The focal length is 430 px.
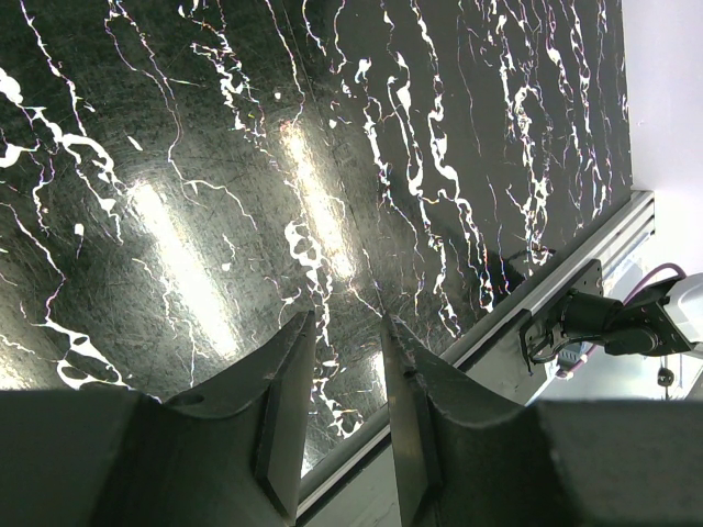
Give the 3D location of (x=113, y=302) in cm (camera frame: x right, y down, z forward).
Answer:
(-14.6, 2.1, 25.9)

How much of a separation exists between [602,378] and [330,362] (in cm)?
55.3

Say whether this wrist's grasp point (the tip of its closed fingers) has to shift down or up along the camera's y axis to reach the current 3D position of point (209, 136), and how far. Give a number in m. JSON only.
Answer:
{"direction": "up", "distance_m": 0.105}

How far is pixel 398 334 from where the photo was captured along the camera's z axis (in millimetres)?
120

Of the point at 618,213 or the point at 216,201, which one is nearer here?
the point at 216,201

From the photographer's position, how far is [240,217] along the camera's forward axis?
0.980 feet

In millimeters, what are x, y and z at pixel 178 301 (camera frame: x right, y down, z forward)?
(-115, 22, 282)

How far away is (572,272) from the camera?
581 millimetres

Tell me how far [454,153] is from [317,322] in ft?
0.69

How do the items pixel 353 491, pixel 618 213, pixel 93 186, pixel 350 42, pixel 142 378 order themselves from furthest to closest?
pixel 618 213 → pixel 353 491 → pixel 350 42 → pixel 142 378 → pixel 93 186

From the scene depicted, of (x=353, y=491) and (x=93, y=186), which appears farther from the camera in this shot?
(x=353, y=491)

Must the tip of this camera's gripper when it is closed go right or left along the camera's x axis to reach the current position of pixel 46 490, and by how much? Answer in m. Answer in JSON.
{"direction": "left", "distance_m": 0.019}

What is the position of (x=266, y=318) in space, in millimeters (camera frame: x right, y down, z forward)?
(-65, 39, 322)

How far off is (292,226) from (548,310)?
0.38 meters

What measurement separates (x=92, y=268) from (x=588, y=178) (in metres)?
0.59

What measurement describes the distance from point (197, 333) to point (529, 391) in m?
0.45

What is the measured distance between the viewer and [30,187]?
0.23 meters

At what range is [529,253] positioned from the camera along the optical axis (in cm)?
52.2

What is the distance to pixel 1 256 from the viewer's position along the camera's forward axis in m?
0.22

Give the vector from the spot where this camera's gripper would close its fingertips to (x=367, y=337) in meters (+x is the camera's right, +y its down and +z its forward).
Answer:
(0.015, 0.044, 0.236)

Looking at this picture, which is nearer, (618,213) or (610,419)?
(610,419)

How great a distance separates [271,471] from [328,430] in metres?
0.33

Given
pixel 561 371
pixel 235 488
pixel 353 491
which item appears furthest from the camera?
pixel 561 371

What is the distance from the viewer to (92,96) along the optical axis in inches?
9.35

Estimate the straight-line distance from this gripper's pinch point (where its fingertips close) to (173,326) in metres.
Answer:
0.18

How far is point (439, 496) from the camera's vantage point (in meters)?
0.06

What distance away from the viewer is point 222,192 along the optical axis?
0.948ft
